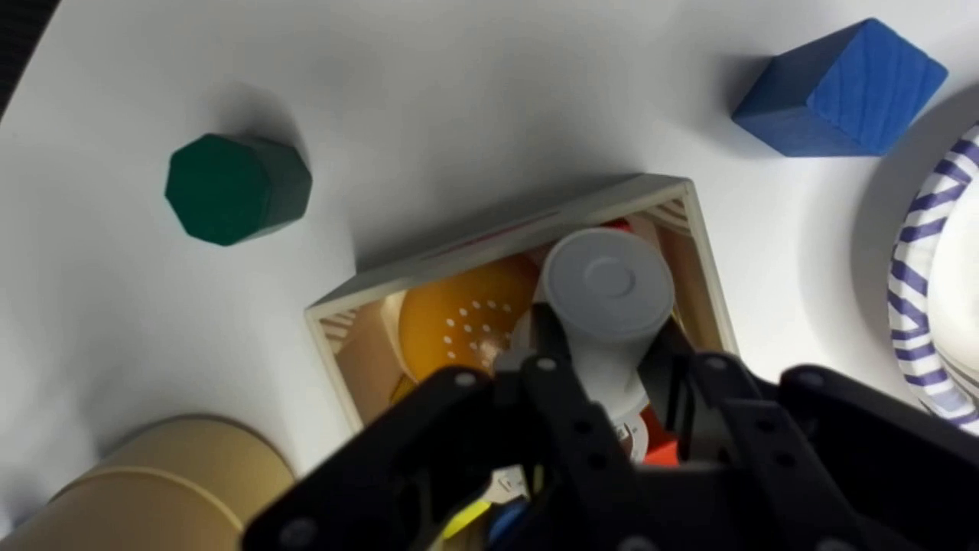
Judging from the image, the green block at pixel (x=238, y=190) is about 5 centimeters long.
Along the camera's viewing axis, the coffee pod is 15 centimeters out.
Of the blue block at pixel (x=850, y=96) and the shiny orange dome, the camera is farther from the shiny orange dome.
